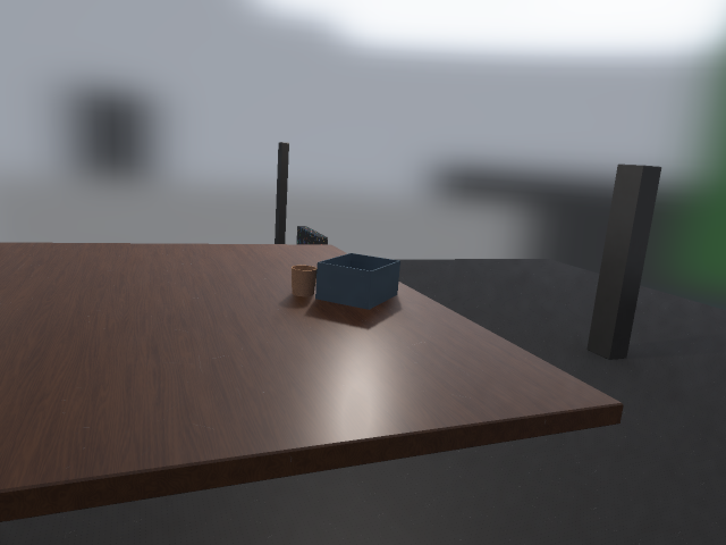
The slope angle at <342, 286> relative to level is 90°.
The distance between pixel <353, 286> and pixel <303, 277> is 4.3 in.
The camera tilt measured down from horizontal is 12°.
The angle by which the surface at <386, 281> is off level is 90°.
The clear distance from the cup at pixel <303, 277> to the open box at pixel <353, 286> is 0.5 in.
